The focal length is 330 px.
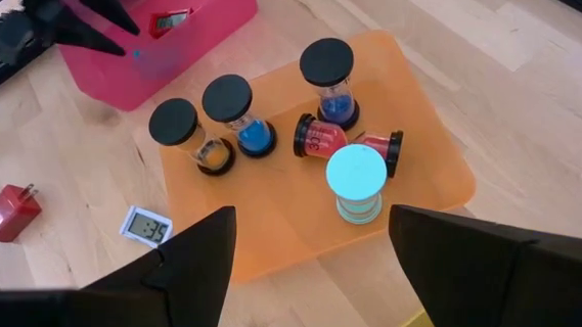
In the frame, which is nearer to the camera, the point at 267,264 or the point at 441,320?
the point at 441,320

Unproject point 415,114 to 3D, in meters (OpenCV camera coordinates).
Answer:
(0.133, -0.052, 0.355)

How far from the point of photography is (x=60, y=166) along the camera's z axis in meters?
0.437

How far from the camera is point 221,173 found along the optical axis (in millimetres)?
377

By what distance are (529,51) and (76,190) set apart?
0.554 meters

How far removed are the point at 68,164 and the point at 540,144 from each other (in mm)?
550

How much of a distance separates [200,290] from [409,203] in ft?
0.938

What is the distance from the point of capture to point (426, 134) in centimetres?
34.6

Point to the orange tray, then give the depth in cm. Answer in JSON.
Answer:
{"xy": [420, 176], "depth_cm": 33.2}

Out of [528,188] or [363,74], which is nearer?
[528,188]

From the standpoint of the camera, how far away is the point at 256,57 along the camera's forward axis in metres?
0.429

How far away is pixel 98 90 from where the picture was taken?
38.8cm

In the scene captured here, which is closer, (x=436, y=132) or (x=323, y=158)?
(x=436, y=132)

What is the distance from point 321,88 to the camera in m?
0.288

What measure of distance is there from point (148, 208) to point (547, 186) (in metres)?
0.411

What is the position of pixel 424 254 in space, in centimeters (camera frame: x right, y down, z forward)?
(3.4, 2.3, 8.6)

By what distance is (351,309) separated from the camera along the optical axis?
0.305 metres

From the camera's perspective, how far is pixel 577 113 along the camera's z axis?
32.2 cm
